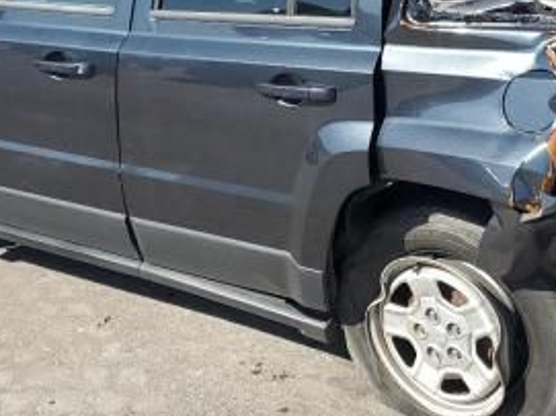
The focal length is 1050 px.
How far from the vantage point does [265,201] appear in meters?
3.48

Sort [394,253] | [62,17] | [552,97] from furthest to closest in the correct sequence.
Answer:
[62,17] > [394,253] > [552,97]

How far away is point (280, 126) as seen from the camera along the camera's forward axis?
11.0 feet

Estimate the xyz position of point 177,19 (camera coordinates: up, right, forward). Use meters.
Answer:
(0.66, -0.35, 3.62)

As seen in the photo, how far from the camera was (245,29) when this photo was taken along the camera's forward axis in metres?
3.47

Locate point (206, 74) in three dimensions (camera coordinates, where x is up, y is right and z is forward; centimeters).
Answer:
(44, -24, 348)

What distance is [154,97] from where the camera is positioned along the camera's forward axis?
3637 mm

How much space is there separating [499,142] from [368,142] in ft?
1.42

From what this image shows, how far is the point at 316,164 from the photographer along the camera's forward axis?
10.7 feet

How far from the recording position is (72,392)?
150 inches

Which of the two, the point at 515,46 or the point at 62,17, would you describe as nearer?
the point at 515,46

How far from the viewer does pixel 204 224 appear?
12.1ft

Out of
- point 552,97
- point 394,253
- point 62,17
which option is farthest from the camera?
point 62,17

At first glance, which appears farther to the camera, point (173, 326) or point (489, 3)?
point (173, 326)

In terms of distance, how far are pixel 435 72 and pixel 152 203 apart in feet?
4.12

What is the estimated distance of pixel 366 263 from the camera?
341 cm

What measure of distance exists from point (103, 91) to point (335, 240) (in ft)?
3.38

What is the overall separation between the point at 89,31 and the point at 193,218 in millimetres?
795

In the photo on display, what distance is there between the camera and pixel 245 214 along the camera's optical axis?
140 inches

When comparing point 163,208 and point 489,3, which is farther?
point 163,208

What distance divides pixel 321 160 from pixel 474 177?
54 centimetres

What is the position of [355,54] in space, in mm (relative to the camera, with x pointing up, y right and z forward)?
(467, 237, 3173)

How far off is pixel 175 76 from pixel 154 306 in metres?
1.23
